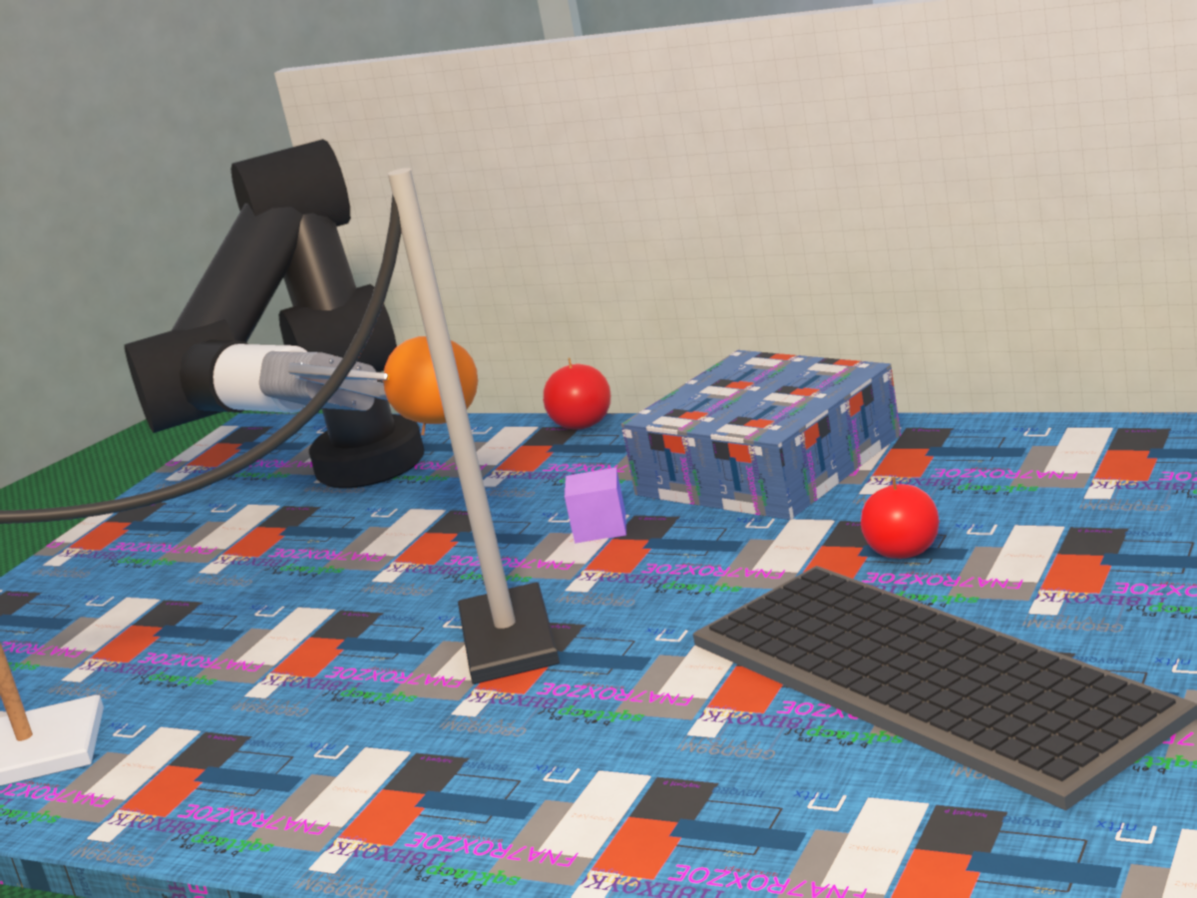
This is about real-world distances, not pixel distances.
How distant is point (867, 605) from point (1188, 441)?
1.251ft

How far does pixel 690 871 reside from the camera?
1140mm

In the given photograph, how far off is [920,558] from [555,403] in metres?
0.49

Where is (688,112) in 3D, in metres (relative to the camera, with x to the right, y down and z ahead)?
(0.097, -0.362, 1.980)

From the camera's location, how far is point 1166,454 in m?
1.56

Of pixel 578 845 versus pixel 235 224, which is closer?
pixel 578 845

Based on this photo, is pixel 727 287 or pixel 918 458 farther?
pixel 727 287

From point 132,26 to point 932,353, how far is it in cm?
292.5

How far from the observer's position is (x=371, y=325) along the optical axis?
136.2 centimetres

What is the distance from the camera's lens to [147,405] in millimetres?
1690

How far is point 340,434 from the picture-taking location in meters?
1.84

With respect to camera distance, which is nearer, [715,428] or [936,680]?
[936,680]

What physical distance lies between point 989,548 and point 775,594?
0.594 ft

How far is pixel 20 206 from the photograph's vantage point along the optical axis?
4.19 metres

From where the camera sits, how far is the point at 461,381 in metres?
1.51

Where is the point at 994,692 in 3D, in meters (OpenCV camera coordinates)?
(0.265, 0.163, 1.232)

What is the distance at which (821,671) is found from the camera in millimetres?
1301
